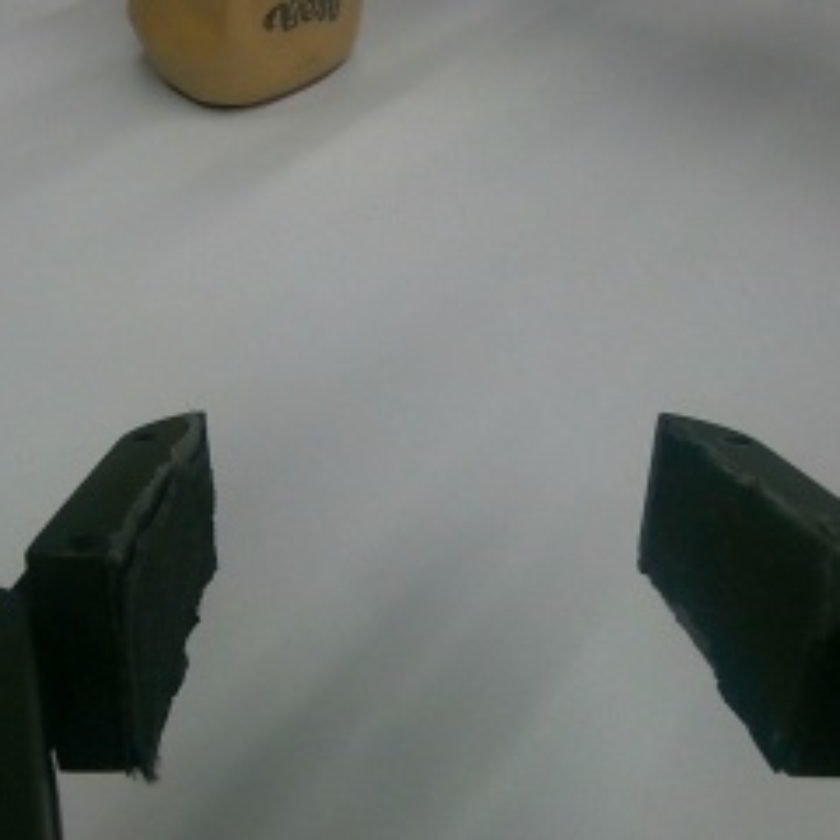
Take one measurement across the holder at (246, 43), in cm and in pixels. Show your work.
Physical size ~ 7.5 cm
Edge pixels: (145, 54), (348, 54)
Size in the image = 348 - 145 = 203 px
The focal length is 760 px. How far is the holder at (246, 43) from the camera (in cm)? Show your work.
Distance from the camera = focal length * physical size / size in the image = 760 * 7.5 / 203 = 28.1 cm
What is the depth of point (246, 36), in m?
0.258
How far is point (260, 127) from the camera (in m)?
0.279
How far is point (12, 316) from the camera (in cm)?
22.5
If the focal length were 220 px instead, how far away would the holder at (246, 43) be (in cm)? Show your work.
Distance from the camera = focal length * physical size / size in the image = 220 * 7.5 / 203 = 8.1 cm
